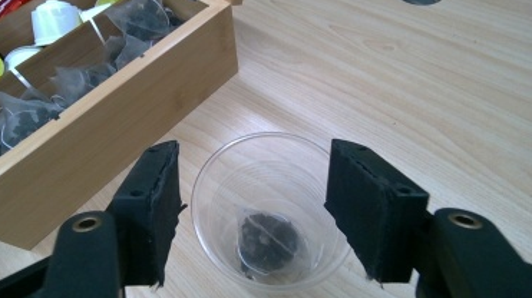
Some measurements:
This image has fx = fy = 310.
Tell me the distance from the viewpoint to the tea bag at pixel column 268, row 241.
Approximately 20.4 cm
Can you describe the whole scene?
A light wood-grain tabletop holds a clear cup with a dark mesh tea bag in it, with a black gripper finger on either side of the cup. At the upper left is a wooden box with compartments, holding more dark tea bags in see-through mesh and some small white cup-shaped items. Part of a dark round shape shows at the top edge of the table.
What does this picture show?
A black two-fingered gripper is positioned around a clear plastic cup with a dark tea bag inside, on a light wood-grain table beside a wooden box.
I'm about to grab the tea bag at pixel column 268, row 241. How wide is it?
Approximately 4.5 cm
